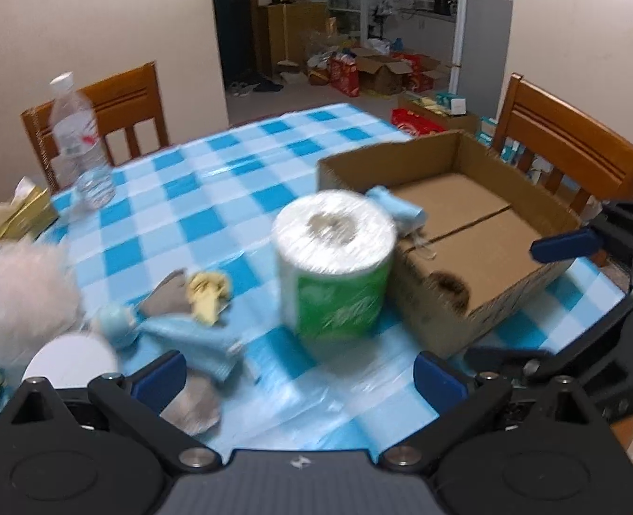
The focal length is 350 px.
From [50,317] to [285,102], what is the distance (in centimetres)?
304.2

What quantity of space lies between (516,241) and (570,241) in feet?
0.740

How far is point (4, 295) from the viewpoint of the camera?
222mm

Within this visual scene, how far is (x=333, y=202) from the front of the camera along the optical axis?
309 millimetres

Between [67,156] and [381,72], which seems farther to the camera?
[381,72]

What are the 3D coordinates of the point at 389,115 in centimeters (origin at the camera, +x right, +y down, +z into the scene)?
(60.7, -116.8, 269.1)

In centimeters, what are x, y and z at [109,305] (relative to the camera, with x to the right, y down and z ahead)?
(-20.0, 4.5, 29.4)

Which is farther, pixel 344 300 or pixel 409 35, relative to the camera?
pixel 409 35

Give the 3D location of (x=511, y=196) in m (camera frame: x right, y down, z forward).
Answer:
(0.277, -0.088, 0.440)

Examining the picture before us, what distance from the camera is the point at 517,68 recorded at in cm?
143.5

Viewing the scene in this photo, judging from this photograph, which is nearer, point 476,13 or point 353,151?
point 353,151

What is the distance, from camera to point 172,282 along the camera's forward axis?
34.1cm

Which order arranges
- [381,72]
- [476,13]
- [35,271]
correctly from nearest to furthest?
[35,271] < [476,13] < [381,72]

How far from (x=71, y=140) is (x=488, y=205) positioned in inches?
23.73

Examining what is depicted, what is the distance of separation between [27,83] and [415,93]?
10.884ft

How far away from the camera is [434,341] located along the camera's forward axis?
291mm

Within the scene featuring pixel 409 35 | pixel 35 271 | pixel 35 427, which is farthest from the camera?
pixel 409 35

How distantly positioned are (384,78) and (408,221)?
3108 mm

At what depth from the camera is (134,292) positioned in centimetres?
36.3

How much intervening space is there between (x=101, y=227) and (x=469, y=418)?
0.529m

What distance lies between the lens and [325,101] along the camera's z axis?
2942 mm

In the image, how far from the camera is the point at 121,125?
2.600 ft

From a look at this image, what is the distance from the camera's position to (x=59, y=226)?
1.507 ft
